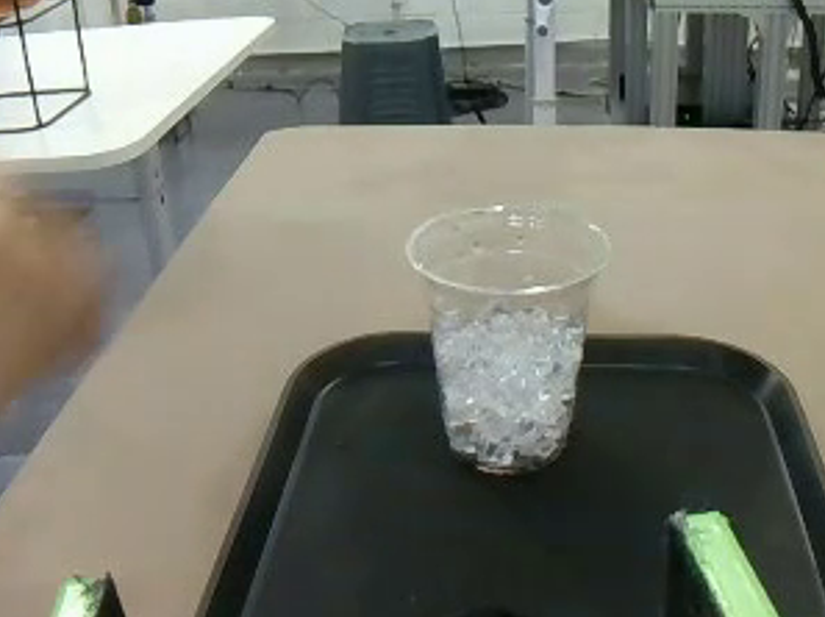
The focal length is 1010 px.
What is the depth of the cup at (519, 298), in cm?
48.5
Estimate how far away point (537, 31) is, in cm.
227.0
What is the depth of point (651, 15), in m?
2.28
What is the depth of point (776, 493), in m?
0.44
